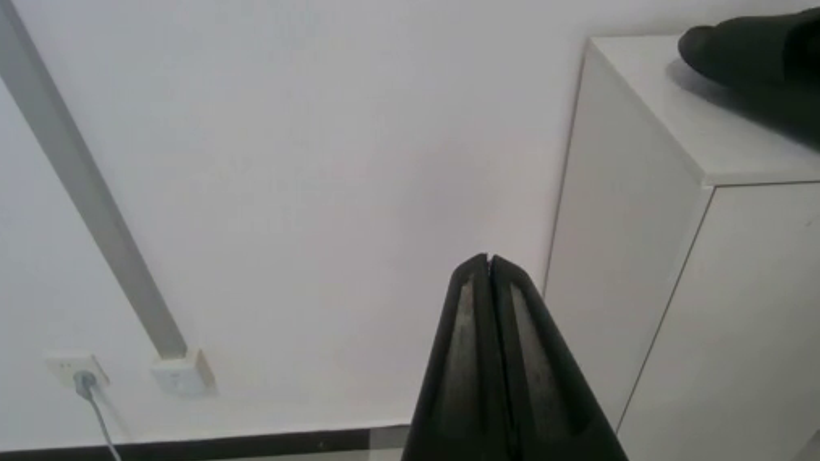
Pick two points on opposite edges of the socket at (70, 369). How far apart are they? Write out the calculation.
Actual size ≈ 7.5 cm
Edges: (49, 369), (101, 369)
Size in pixels = 101 - 49 = 52 px
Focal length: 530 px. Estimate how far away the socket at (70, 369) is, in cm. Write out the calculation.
Distance from the camera = focal length · actual size / size in pixels = 530 · 7.5 / 52 = 76.4 cm
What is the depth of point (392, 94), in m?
0.56
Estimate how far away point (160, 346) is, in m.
0.76
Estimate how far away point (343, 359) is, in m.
0.83
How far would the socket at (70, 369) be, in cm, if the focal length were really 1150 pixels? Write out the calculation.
Distance from the camera = focal length · actual size / size in pixels = 1150 · 7.5 / 52 = 165.9 cm
